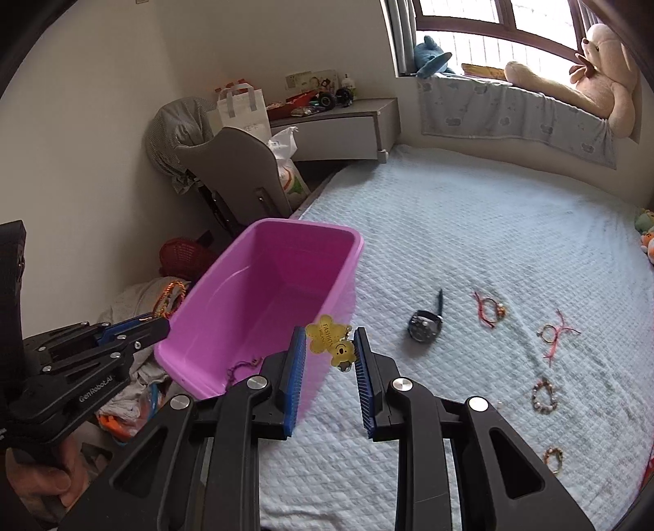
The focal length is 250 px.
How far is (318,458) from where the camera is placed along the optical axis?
34.6cm

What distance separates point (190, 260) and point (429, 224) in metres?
0.976

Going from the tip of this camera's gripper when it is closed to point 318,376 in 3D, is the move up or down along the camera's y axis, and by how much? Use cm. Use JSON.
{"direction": "down", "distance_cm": 13.2}

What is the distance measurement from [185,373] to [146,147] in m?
1.175

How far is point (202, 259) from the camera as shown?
1.021m

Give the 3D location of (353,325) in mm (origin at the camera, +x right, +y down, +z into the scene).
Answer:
(53, 99, 521)

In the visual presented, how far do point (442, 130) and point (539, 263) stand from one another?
2.841ft

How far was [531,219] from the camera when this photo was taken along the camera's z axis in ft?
2.054

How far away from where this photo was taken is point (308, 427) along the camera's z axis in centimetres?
39.1

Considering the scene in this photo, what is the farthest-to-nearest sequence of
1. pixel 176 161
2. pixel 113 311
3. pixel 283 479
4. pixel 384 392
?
pixel 176 161, pixel 113 311, pixel 283 479, pixel 384 392

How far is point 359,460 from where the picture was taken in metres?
0.334

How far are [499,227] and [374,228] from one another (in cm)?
40.0

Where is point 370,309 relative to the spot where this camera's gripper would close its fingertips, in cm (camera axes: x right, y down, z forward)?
(9.0, 3.0, 41.1)

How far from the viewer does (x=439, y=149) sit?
41.20 inches

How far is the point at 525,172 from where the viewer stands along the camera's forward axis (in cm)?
81.4

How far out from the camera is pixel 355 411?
0.396 m

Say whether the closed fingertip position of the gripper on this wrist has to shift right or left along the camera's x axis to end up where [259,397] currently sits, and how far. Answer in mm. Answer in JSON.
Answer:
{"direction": "left", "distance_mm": 22}

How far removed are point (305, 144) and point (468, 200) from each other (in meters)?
0.686

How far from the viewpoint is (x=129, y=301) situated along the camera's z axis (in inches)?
32.18

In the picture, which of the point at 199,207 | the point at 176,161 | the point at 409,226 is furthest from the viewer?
the point at 199,207

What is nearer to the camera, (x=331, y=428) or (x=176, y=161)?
(x=331, y=428)

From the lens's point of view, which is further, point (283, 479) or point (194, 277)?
point (194, 277)

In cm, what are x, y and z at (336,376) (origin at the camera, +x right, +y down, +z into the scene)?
(1.6, 18.5, 45.0)

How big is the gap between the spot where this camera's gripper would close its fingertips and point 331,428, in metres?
0.340

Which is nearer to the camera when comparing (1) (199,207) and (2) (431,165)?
(2) (431,165)

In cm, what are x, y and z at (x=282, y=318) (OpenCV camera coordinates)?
(-10.4, 9.1, 56.3)

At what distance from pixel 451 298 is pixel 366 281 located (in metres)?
0.204
